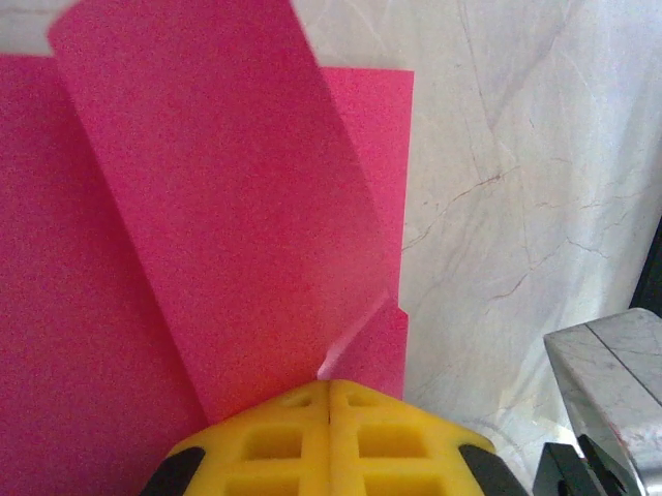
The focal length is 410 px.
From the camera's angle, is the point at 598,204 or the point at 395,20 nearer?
the point at 395,20

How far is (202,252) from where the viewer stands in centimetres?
6.3

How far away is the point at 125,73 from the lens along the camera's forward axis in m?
0.050

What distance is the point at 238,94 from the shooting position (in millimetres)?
60

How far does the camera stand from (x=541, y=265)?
0.556 feet

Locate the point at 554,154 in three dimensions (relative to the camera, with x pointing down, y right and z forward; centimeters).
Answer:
(-3.5, 8.5, 14.8)

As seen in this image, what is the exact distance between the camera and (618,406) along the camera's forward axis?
73 mm

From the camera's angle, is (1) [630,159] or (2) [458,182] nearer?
(2) [458,182]

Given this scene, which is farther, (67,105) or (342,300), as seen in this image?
(342,300)

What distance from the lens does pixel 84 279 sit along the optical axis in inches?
2.12

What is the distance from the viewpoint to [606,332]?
0.090m

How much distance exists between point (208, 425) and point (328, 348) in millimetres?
28

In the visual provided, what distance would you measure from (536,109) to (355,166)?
0.084 m

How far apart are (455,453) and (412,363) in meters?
0.057

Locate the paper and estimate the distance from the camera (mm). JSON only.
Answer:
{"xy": [207, 227], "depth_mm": 62}

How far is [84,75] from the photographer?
4.7 centimetres

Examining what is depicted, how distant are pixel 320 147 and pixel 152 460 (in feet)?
0.201

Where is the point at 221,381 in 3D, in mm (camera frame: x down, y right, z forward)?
(23, -18, 72)
